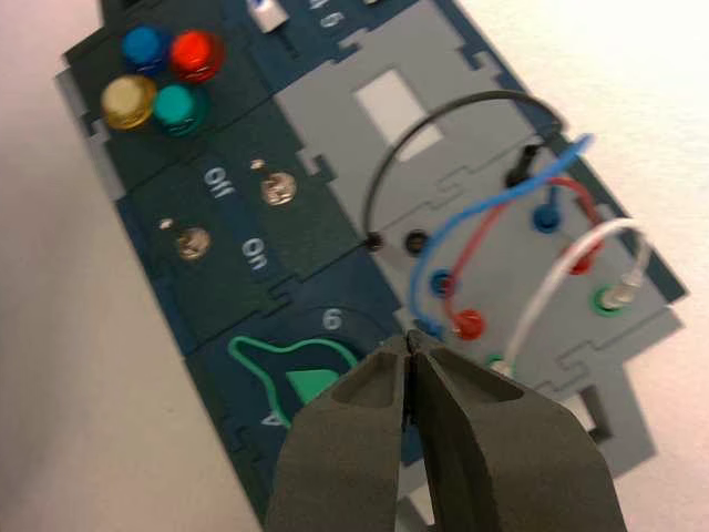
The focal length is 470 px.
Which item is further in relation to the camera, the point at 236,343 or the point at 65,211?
the point at 65,211

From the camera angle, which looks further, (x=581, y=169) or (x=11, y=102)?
(x=11, y=102)

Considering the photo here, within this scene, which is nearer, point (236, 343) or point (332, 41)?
point (236, 343)

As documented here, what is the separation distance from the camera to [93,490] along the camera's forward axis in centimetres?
33.4

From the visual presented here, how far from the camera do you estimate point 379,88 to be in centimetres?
24.7

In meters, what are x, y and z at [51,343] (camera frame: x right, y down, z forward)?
(-0.226, 0.058, 0.364)

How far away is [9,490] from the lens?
0.350 meters

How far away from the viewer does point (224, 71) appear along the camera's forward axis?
269 millimetres

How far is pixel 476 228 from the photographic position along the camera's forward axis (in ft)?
0.725

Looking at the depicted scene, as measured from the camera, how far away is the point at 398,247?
228 mm

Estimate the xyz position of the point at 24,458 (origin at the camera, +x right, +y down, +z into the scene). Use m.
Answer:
(-0.237, 0.139, 0.351)

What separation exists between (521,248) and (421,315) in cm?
5.6

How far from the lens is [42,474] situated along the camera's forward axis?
34.5 cm

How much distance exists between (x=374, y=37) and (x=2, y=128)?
1.162ft

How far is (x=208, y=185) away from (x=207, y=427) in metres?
0.167

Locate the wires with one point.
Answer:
(491, 212)

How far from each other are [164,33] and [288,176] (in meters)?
0.124

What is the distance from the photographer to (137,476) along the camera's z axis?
32.9 centimetres
